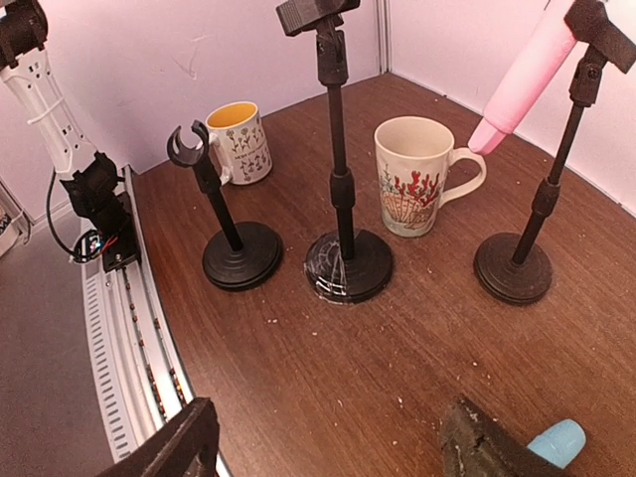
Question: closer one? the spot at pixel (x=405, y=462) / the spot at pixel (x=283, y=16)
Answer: the spot at pixel (x=283, y=16)

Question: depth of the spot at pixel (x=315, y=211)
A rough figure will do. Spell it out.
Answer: five hundred one millimetres

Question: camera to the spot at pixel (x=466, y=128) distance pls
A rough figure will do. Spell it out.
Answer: six hundred fifteen millimetres

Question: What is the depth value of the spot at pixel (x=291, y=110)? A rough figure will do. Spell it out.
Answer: seven hundred twenty-seven millimetres

